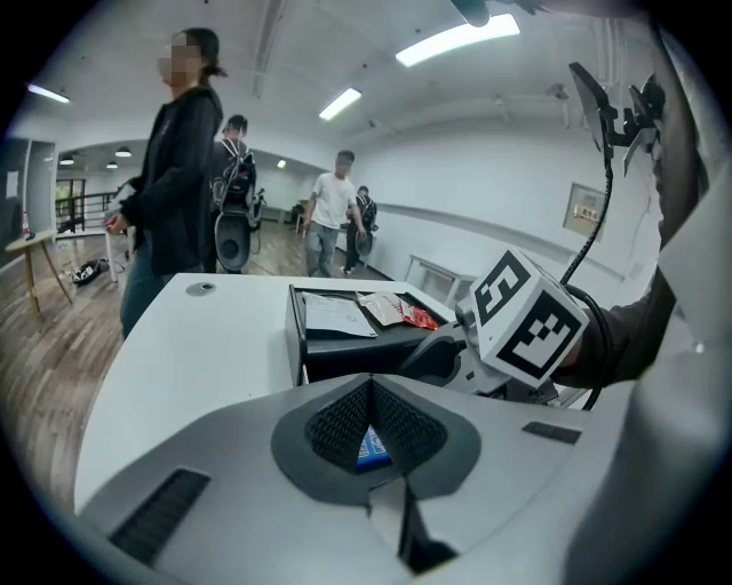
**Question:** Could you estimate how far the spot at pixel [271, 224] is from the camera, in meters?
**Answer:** about 4.81m

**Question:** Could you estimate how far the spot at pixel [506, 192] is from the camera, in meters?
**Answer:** about 1.60m

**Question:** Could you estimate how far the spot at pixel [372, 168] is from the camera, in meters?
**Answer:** about 3.43m

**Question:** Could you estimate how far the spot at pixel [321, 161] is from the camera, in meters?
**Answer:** about 3.63m

